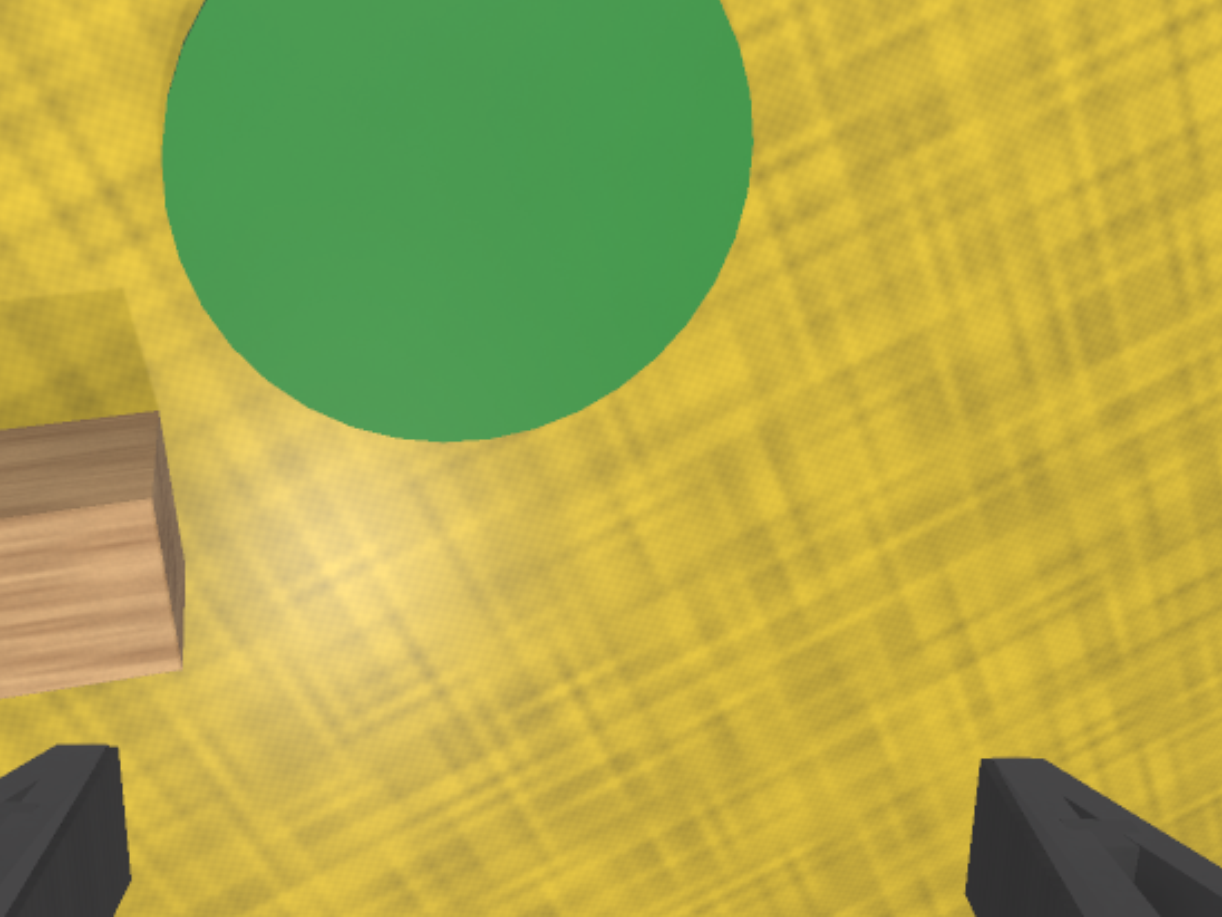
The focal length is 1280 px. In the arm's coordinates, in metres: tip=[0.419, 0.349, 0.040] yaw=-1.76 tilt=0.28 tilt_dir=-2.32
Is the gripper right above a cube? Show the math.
Cube: at (61, 556)
Going straight down, the gripper lands at: (395, 363)
Gap right in the image ≈ -0.051 m
Gap up in the image ≈ -0.013 m
Image right, in the arm's axes = (cos(yaw), sin(yaw)) = (cos(-1.76), sin(-1.76)) = (-0.188, -0.982)
Image up, in the arm's axes = (-sin(yaw), cos(yaw)) = (0.982, -0.188)
Move = gap right × image right + gap up × image up = -0.051 × (-0.188, -0.982) + (-0.013) × (0.982, -0.188) = (-0.003, 0.053) m
New position = tip + move = (0.419, 0.349) + (-0.003, 0.053) = (0.416, 0.402) m
Length of the move = √((-0.003)² + 0.053²) = 0.053 m
Lined up (within 0.02 m)? 0.053 ≥ 0.02, so no
